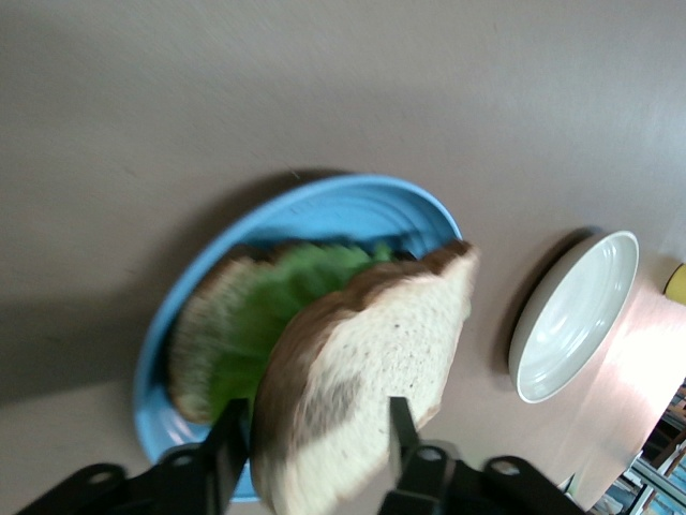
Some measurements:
**Question:** which is nearer, the blue plate at pixel x=354, y=197 or the cream-white plate at pixel x=573, y=315
**Answer:** blue plate

**Question:** farther from camera: point x=563, y=200 or the toast slice at pixel x=205, y=343?
**Answer:** point x=563, y=200

**Question:** Which of point x=619, y=79 and the green lettuce leaf at pixel x=280, y=311 is the camera farther from?
**Answer:** point x=619, y=79

**Question:** Find the distance between point x=518, y=218 and the camera. (in cm) Digits only.
**Answer:** 32.3

**Question:** Is point x=481, y=274 nearer than 23 centimeters to the camera or not? Answer yes or no.
**Answer:** no

**Question:** Which one is farther, camera-wise: point x=372, y=439 or point x=329, y=396?
**Answer:** point x=372, y=439

**Question:** Can you estimate how far point x=667, y=280 is from the toast slice at pixel x=205, y=343? (in cm) Digits only.
**Answer:** 73.7

